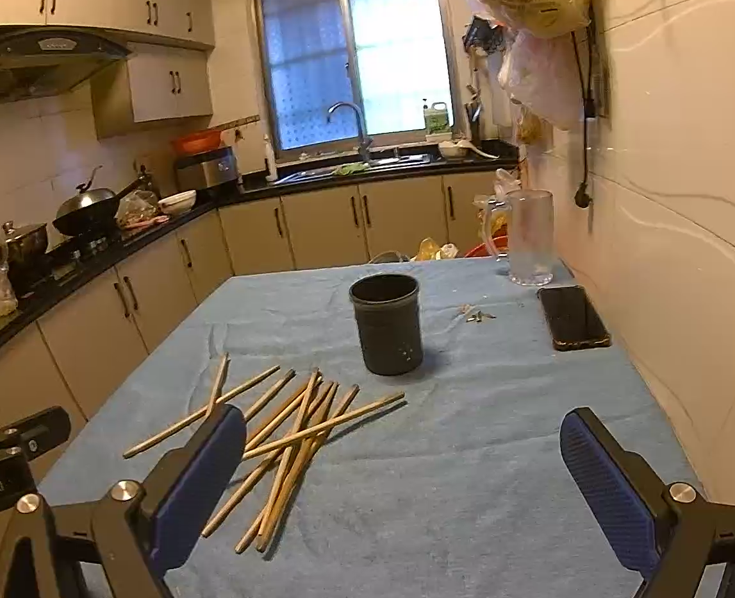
(1) delta depth point (449, 229) vs point (465, 579)? [cm] Roughly is fine. Spell it out.
Solution: One hundred forty-three centimetres
(2) How far does the camera sit from point (328, 471)? [cm] Roughly is fine. Spell it out.
Solution: Thirty-three centimetres
(3) Which of point (589, 385) and point (142, 212) is the camera farther from?
Solution: Point (142, 212)
(4) Does point (390, 154) or point (100, 316) sit farther from the camera?
Solution: Point (390, 154)
